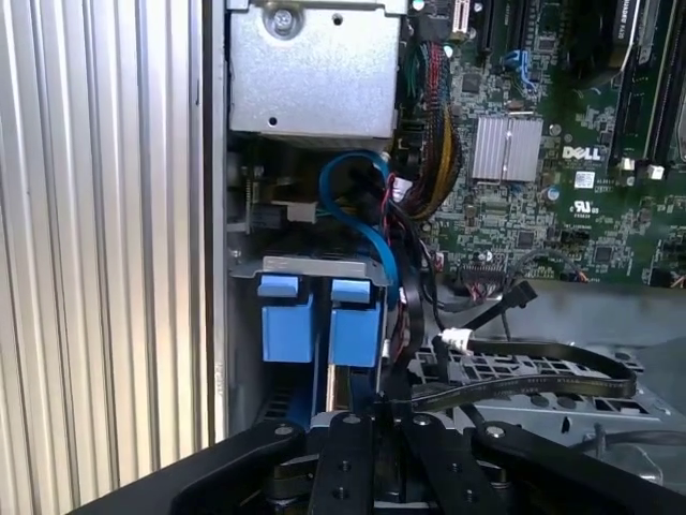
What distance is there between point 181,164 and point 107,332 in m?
0.161

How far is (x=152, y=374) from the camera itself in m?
0.368

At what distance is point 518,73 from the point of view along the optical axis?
28.0cm

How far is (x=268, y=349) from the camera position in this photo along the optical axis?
0.619 ft

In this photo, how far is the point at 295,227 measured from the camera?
0.237 metres

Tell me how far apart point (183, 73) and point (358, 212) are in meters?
0.187

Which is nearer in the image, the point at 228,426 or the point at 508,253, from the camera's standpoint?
the point at 228,426

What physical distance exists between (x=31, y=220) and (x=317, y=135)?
1.015 feet

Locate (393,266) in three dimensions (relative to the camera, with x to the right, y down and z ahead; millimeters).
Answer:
(27, 2, 225)

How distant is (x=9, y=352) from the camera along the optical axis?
0.370 metres

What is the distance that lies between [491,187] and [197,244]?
9.09 inches

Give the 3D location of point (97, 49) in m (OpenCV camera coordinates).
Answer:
(-0.187, -0.161, 0.317)

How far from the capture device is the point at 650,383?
27.9cm

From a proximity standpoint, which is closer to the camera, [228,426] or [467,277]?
[228,426]

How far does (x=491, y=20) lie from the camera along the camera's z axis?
0.273 meters

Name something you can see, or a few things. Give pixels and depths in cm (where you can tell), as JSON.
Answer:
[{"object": "blue cable", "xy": [359, 224]}, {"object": "grey drive cage", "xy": [322, 263], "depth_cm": 18.1}]

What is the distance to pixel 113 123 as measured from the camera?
32.7cm

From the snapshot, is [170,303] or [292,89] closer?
[292,89]
